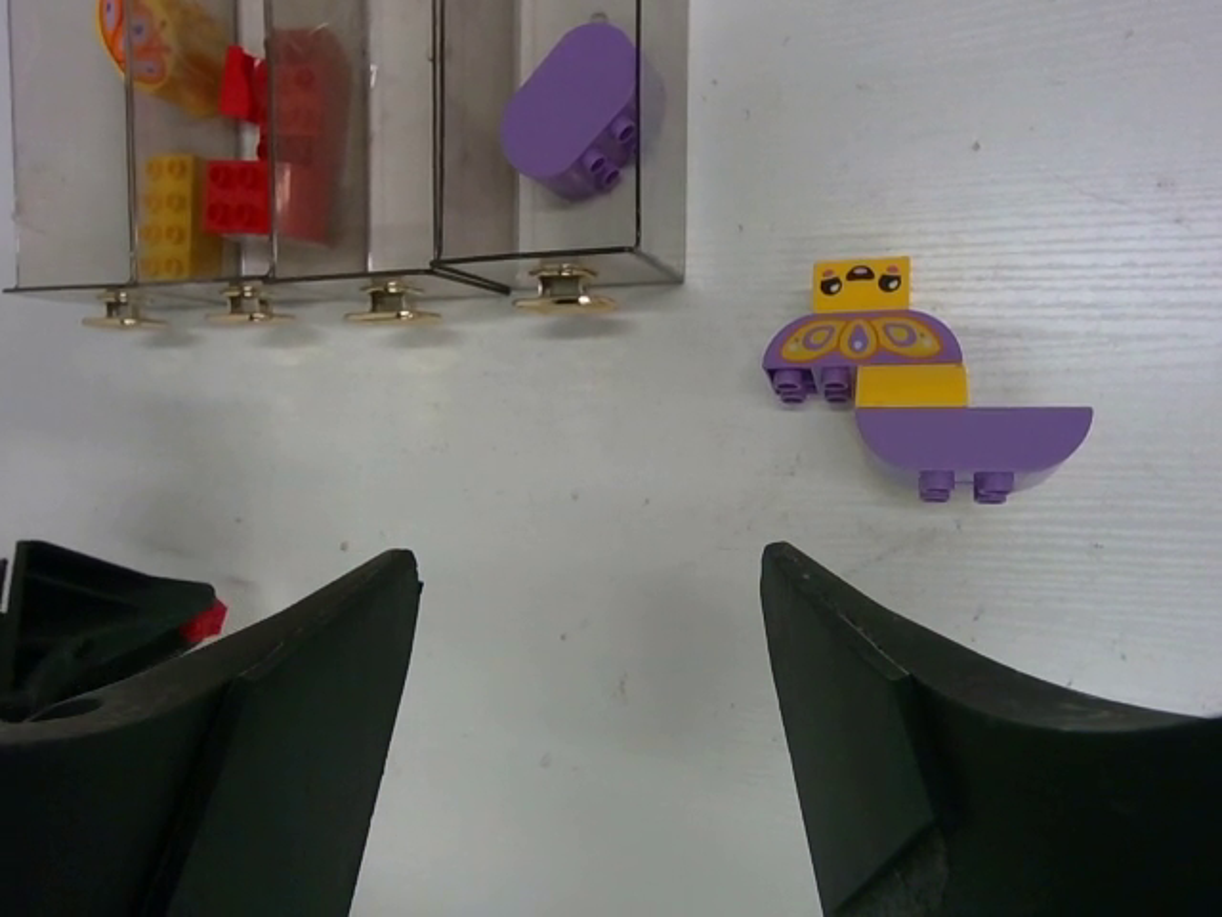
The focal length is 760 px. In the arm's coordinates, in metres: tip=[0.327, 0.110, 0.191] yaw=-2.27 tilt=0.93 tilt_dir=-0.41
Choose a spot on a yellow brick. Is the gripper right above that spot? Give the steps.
Yellow brick: pixel (884, 386)
Going straight down, the gripper lands at: (751, 509)
Error right in the picture ≈ 0.053 m
Error up in the picture ≈ 0.042 m
Picture right, in the arm's axes = (cos(yaw), sin(yaw)) = (cos(-2.27), sin(-2.27)) = (-0.644, -0.765)
Picture up, in the arm's axes = (-sin(yaw), cos(yaw)) = (0.765, -0.644)
Move = error right × picture right + error up × picture up = 0.053 × (-0.644, -0.765) + 0.042 × (0.765, -0.644) = (-0.002, -0.068) m
Target = tip + move = (0.327, 0.110) + (-0.002, -0.068) = (0.325, 0.042) m
Distance to move = √((-0.002)² + (-0.068)²) = 0.068 m
Lined up (within 0.02 m)? 0.068 ≥ 0.02, so no
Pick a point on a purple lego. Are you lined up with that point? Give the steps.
Purple lego: pixel (569, 128)
Going straight down, the gripper lands at: (751, 509)
Error right in the picture ≈ -0.058 m
Error up in the picture ≈ 0.146 m
Picture right, in the arm's axes = (cos(yaw), sin(yaw)) = (cos(-2.27), sin(-2.27)) = (-0.644, -0.765)
Picture up, in the arm's axes = (-sin(yaw), cos(yaw)) = (0.765, -0.644)
Move = error right × picture right + error up × picture up = -0.058 × (-0.644, -0.765) + 0.146 × (0.765, -0.644) = (0.149, -0.050) m
Target = tip + move = (0.327, 0.110) + (0.149, -0.050) = (0.476, 0.060) m
Distance to move = √(0.149² + (-0.050)²) = 0.157 m
Lined up (within 0.02 m)? 0.157 ≥ 0.02, so no
